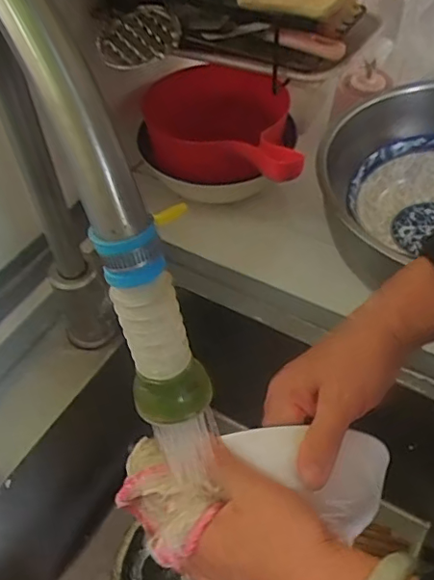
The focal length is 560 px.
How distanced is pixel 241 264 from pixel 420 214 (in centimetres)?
20.0

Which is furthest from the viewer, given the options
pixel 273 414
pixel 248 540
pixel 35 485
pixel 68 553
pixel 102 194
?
pixel 68 553

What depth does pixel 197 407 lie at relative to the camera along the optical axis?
0.286m

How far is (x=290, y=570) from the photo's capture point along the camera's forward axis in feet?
0.990

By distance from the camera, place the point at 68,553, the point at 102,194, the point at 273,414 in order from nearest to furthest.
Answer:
the point at 102,194 → the point at 273,414 → the point at 68,553

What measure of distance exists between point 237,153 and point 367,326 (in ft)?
0.884

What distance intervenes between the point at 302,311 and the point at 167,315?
0.327 m

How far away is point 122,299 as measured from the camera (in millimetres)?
241

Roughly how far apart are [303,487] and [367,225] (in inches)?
13.27

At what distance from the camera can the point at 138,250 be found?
22.7 centimetres

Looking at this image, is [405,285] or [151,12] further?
[151,12]

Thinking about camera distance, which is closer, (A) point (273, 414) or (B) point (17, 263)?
(A) point (273, 414)

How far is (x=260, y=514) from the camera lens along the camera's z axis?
1.048 ft

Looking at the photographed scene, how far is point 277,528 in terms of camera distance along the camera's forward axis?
31.2 cm

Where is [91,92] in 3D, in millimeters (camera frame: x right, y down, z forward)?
(-48, -75, 223)

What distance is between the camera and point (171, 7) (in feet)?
1.747

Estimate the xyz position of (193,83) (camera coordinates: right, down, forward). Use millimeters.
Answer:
(-28, -243, 693)

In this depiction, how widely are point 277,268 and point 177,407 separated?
0.402 metres

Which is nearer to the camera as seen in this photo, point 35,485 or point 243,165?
point 35,485

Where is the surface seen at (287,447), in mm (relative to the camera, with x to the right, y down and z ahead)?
(46, 103, 359)

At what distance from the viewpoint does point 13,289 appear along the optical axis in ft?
1.993

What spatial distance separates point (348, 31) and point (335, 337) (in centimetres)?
31.5

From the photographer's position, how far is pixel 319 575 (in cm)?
29.3
